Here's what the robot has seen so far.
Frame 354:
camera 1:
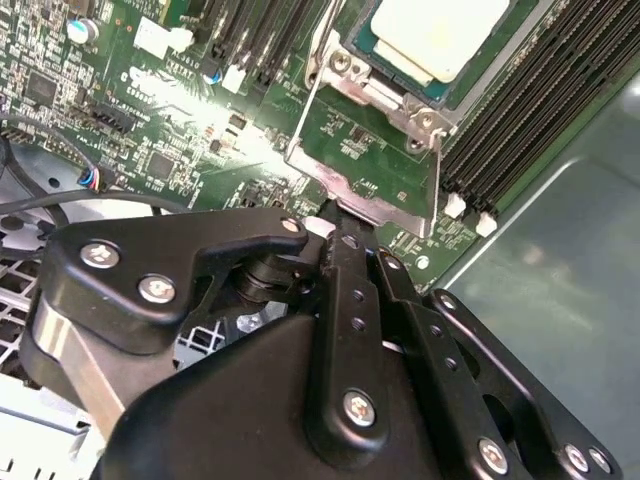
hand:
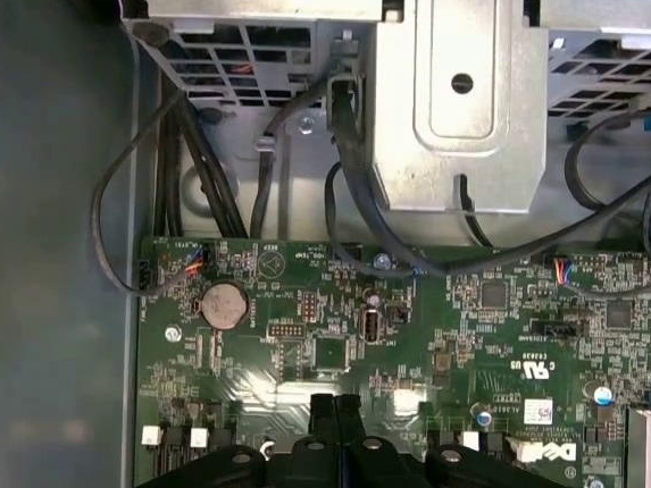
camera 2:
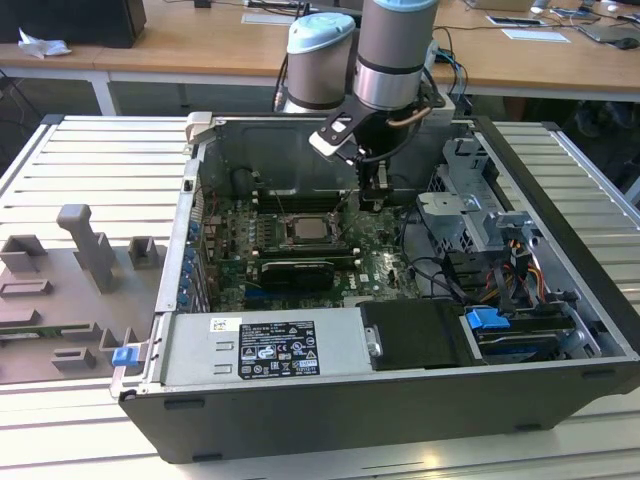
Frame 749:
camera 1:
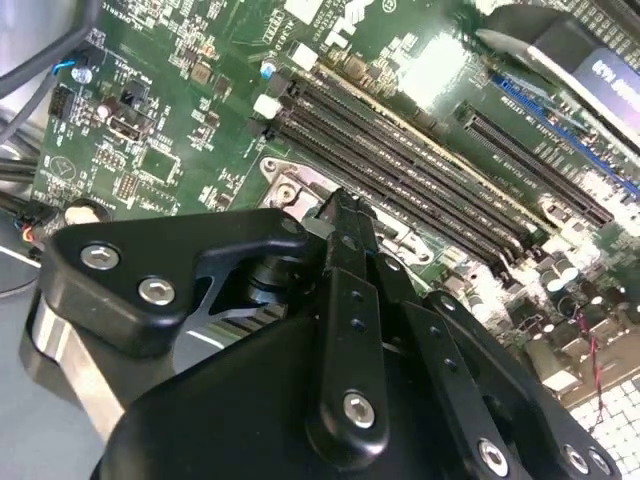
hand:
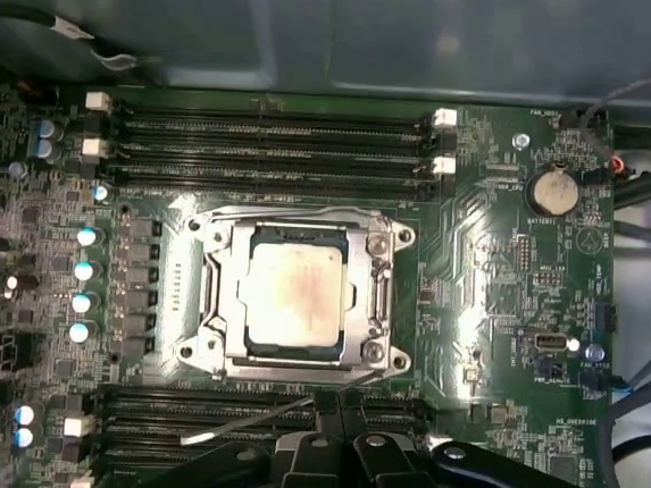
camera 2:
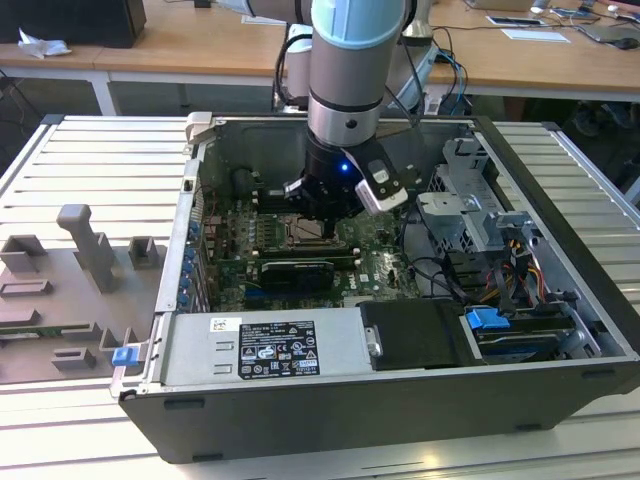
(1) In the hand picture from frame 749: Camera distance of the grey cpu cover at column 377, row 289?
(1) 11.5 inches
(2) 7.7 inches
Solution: (2)
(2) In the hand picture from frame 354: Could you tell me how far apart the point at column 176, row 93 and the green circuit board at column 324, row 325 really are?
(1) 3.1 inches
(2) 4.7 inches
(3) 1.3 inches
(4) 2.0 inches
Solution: (2)
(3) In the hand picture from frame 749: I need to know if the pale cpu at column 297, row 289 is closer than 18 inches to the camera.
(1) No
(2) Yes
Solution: (2)
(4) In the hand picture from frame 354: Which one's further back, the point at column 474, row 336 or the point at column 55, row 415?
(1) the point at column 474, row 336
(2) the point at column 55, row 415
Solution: (1)
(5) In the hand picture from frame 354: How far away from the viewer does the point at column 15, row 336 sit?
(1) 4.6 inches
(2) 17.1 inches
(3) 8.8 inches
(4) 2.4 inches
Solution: (1)
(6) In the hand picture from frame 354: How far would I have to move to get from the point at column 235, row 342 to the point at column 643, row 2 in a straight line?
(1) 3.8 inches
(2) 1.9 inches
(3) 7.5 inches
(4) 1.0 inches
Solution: (3)
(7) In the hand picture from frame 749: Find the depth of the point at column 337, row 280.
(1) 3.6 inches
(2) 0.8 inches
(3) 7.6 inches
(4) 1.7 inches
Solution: (3)
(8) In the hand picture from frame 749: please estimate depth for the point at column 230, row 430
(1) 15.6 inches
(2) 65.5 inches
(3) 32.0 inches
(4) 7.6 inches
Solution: (4)
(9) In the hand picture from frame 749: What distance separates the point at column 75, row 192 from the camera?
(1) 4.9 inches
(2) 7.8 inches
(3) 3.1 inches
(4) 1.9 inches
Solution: (2)
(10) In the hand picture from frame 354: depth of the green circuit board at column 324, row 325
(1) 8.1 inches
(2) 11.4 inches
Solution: (1)
